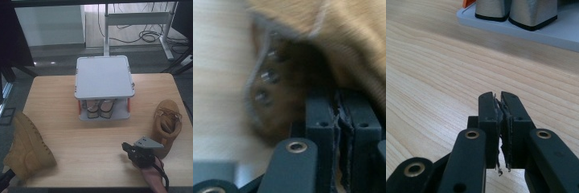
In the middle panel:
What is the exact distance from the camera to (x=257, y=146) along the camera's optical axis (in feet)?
0.467

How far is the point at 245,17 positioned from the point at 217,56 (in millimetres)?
51

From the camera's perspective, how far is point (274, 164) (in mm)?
67

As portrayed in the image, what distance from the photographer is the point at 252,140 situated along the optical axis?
0.473 ft

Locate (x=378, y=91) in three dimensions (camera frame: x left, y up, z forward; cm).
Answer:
(-3.2, 0.2, 8.9)

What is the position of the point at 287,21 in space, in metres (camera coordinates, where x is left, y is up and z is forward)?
(0.000, 0.025, 0.087)

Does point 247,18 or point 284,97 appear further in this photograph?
point 247,18

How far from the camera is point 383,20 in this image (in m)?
0.090

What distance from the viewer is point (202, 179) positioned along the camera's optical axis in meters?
0.121

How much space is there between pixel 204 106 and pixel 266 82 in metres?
0.049

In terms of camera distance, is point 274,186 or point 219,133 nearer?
point 274,186

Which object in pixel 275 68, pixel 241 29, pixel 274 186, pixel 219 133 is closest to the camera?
pixel 274 186

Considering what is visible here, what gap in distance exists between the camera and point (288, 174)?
6.3 cm

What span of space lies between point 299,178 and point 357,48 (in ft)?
0.163

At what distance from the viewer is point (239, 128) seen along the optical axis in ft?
0.482

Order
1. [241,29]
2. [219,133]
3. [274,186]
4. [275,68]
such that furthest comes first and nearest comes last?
[241,29] > [219,133] > [275,68] > [274,186]

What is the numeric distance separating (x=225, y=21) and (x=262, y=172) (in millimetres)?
120

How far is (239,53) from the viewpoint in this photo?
0.183 m

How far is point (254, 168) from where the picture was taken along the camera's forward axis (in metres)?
0.134

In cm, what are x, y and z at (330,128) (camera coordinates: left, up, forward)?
(-1.3, -1.0, 7.9)

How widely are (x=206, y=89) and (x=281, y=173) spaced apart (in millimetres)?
107

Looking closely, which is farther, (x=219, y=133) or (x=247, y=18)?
(x=247, y=18)

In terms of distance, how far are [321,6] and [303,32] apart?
0.011 m
